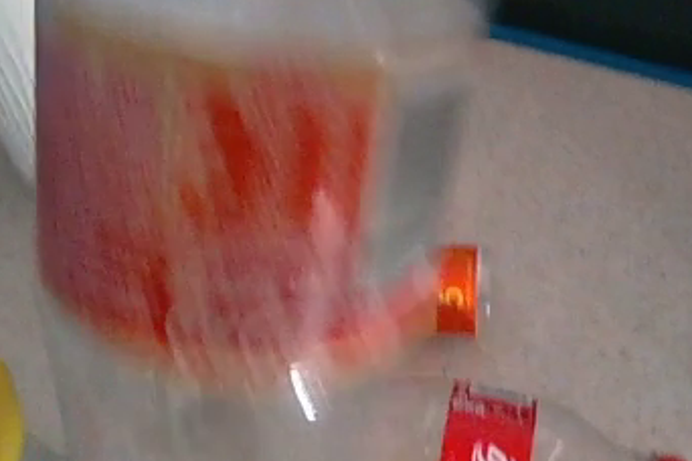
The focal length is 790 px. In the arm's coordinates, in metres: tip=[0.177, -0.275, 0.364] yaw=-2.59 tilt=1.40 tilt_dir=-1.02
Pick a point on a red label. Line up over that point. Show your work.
Red label: at (486, 451)
Going straight down, the gripper lands: below the picture
Gap right in the picture ≈ 0.047 m
Gap up in the picture ≈ 0.162 m
Picture right, in the arm's axes = (cos(yaw), sin(yaw)) = (cos(-2.59), sin(-2.59)) = (-0.852, -0.524)
Picture up, in the arm's axes = (-sin(yaw), cos(yaw)) = (0.524, -0.852)
Move = gap right × picture right + gap up × picture up = 0.047 × (-0.852, -0.524) + 0.162 × (0.524, -0.852) = (0.045, -0.163) m
Target = tip + move = (0.177, -0.275) + (0.045, -0.163) = (0.222, -0.438) m
Length of the move = √(0.045² + (-0.163)²) = 0.169 m
Lined up already (within 0.02 m)? 0.169 ≥ 0.02, so no
